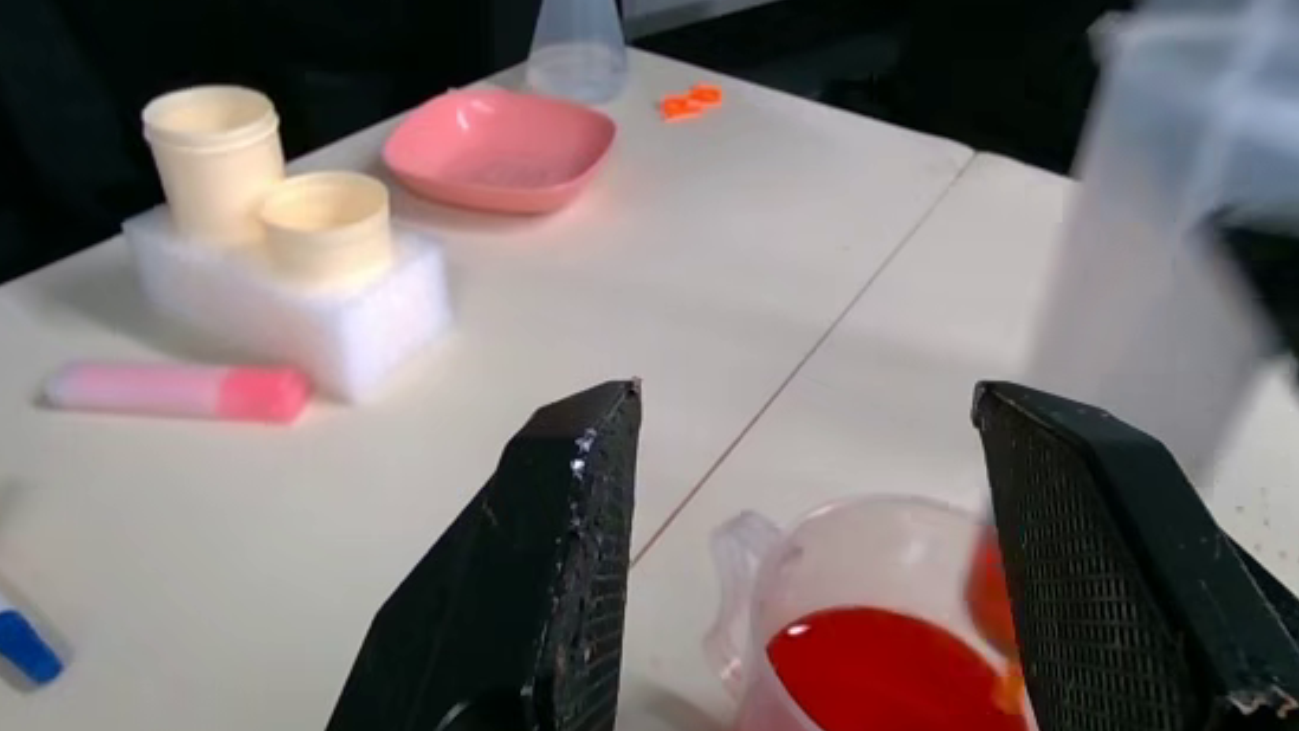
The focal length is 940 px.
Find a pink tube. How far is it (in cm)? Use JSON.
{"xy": [181, 391], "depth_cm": 42.9}
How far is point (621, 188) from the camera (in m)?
0.643
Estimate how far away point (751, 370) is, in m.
0.497
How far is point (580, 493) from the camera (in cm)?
7.3
